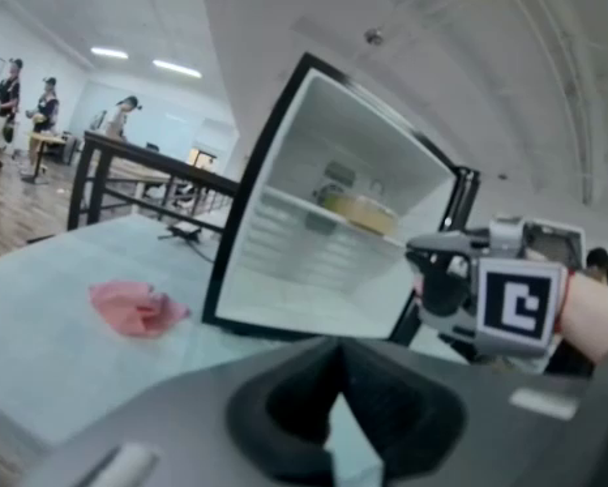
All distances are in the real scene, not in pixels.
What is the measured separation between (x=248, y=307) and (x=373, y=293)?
1.040 feet

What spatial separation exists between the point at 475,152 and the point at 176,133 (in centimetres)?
591.7

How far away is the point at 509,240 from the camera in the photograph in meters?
0.097

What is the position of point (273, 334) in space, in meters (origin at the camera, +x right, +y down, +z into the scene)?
(-0.058, 0.163, 0.337)

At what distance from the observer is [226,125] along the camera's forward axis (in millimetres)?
3733

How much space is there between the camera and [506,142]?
6.226 ft

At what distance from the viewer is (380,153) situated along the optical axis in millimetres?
402

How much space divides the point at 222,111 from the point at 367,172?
14.380 ft

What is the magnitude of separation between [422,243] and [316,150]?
0.377 m

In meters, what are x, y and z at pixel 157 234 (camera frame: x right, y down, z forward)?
(-0.503, -0.029, 0.612)

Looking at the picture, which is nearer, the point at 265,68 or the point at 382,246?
the point at 382,246

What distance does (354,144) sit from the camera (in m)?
0.413

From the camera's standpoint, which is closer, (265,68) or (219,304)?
(219,304)

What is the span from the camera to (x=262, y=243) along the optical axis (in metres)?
0.495

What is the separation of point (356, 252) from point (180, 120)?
4806 millimetres

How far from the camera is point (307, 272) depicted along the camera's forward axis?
0.541m

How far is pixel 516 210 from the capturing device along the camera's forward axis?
7.925 ft

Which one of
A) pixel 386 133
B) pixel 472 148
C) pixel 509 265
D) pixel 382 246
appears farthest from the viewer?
pixel 472 148

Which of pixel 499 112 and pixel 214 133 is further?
pixel 214 133

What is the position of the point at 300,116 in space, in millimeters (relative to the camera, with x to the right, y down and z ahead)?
(-14, -265, 372)

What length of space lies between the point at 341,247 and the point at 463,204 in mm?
332

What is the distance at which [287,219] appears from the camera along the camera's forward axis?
0.495 meters

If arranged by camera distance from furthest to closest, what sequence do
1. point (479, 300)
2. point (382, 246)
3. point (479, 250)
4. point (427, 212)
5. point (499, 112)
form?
point (499, 112) > point (382, 246) > point (427, 212) > point (479, 250) > point (479, 300)
